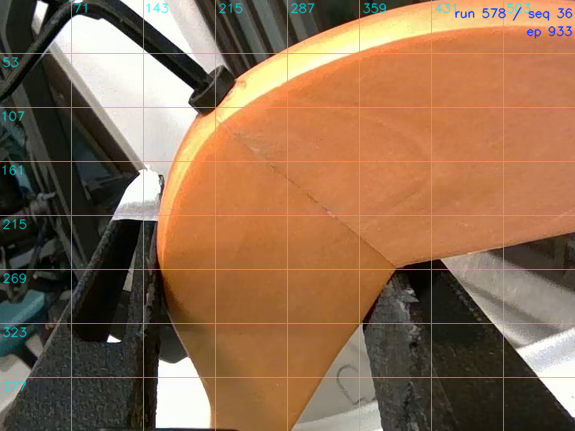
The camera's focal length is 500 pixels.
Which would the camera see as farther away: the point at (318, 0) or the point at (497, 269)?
The point at (497, 269)
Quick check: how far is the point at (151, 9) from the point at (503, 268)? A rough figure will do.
1.1 m
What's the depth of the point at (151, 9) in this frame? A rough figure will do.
1.3 m
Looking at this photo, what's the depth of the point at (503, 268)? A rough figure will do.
1.2 m
